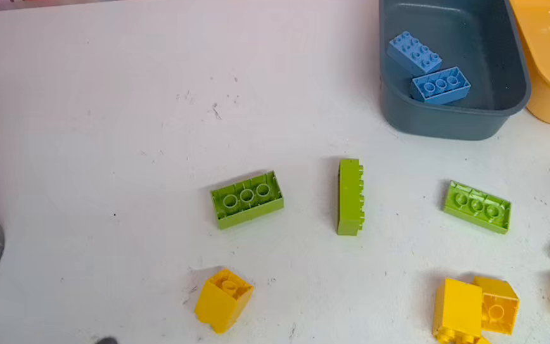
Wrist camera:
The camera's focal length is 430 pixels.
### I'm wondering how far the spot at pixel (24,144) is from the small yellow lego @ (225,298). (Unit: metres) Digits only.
0.280

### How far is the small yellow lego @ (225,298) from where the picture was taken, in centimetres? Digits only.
36.7

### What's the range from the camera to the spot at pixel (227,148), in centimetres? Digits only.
47.3

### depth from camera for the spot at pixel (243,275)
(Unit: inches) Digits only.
16.0

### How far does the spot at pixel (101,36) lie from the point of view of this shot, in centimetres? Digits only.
56.5

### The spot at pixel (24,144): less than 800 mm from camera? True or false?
true

